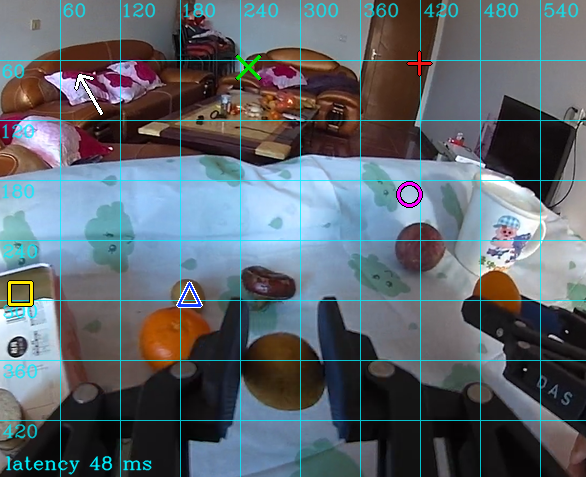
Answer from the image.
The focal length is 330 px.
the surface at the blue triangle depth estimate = 0.225 m.
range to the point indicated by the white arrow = 1.755 m.
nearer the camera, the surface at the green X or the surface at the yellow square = The surface at the yellow square.
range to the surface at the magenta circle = 0.375 m.
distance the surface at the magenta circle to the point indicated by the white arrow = 2.424 m.
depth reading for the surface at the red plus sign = 3.732 m.
